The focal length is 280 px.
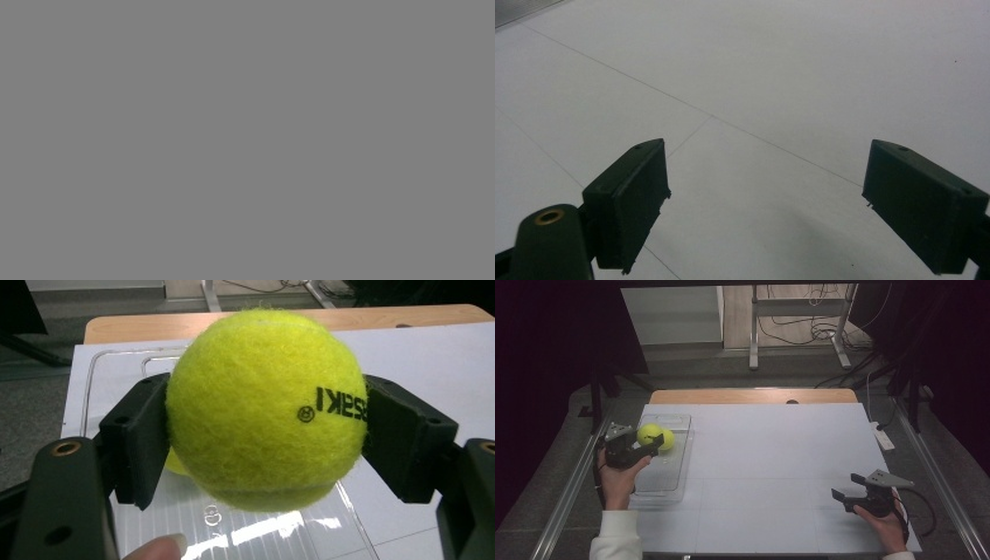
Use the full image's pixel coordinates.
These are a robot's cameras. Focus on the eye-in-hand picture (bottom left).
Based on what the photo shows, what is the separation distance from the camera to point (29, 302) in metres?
0.979

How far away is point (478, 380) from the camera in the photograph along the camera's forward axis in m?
0.404

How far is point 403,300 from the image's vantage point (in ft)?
5.264

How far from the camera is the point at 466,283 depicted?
4.182ft

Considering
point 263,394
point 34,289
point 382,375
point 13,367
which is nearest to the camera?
point 263,394

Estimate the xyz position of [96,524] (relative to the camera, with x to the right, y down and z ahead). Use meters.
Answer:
(-0.029, 0.020, 0.052)

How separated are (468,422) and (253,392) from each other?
384 millimetres

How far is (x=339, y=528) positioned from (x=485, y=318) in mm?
648

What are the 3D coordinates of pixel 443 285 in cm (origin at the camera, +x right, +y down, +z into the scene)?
(98.2, -67.3, 136.5)

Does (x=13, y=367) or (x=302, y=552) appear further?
(x=13, y=367)

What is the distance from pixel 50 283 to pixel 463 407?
6.333ft

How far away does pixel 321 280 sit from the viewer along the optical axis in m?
2.122

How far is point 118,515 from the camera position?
216 millimetres

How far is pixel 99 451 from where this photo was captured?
7.7cm

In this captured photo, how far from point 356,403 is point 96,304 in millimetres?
1869

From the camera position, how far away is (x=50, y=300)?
1.533 m

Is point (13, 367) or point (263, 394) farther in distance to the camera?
point (13, 367)
